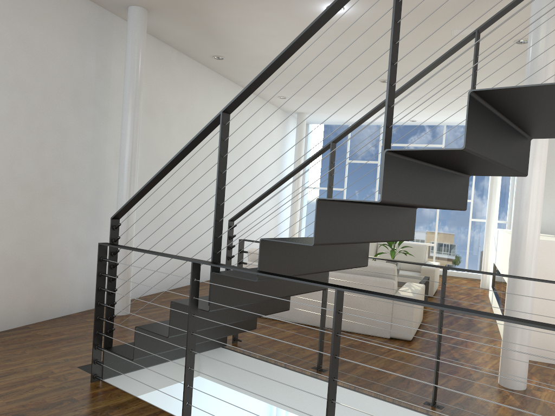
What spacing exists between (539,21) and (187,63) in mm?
3308

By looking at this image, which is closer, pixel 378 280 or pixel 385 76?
pixel 378 280

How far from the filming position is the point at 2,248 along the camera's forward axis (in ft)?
10.2

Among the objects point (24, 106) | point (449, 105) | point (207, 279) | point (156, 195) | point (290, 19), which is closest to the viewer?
point (24, 106)

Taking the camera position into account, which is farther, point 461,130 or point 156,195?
point 461,130

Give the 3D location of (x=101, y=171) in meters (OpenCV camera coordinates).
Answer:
(-1.43, -0.40, 3.90)

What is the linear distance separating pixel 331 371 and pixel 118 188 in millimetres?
2724

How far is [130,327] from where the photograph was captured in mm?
3466

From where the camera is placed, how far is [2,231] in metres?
3.11

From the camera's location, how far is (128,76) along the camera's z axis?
12.2 ft

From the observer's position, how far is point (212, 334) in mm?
2728

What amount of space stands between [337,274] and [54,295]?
214 centimetres

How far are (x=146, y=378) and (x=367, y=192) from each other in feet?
19.3

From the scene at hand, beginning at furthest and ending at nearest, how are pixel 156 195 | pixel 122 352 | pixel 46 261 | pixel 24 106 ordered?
1. pixel 156 195
2. pixel 46 261
3. pixel 24 106
4. pixel 122 352

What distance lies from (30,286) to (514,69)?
460 centimetres

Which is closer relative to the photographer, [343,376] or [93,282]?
[343,376]

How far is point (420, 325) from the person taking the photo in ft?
13.6

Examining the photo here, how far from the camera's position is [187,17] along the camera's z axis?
3845 mm

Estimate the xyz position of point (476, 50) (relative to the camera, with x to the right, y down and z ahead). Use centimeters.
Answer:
(91, -78, 221)

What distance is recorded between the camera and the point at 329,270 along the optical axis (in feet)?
7.42

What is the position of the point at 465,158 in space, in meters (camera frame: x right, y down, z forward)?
(0.63, -0.21, 1.61)

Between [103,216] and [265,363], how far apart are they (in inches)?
75.2

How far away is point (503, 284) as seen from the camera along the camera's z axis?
4219mm
